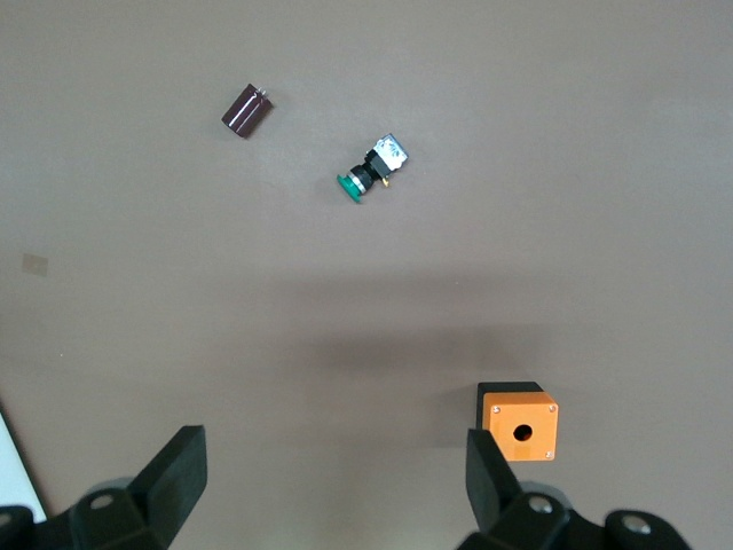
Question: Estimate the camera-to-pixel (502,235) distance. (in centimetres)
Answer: 52.9

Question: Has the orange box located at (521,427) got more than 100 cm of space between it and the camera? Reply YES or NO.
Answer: NO

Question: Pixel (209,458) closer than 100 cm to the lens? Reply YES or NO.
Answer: YES

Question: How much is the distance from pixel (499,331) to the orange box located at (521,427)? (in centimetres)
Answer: 11.5

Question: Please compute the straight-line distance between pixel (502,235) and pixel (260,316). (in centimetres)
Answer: 30.9

